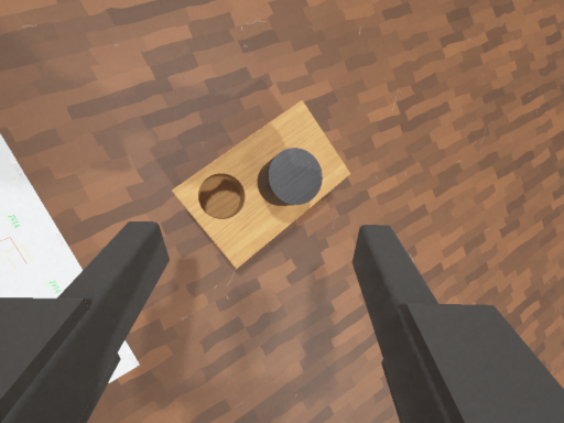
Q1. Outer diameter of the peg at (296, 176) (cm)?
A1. 3.1

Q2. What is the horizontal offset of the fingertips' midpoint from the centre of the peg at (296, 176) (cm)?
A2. 4.1

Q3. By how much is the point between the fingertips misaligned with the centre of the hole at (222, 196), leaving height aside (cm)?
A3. 2.8

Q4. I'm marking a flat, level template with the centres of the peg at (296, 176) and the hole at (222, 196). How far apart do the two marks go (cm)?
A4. 3.9

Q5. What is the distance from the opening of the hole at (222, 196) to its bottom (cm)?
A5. 2.7

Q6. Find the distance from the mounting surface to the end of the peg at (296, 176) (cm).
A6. 3.2

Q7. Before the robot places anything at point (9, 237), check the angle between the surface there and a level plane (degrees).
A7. 0

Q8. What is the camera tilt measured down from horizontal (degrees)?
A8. 73

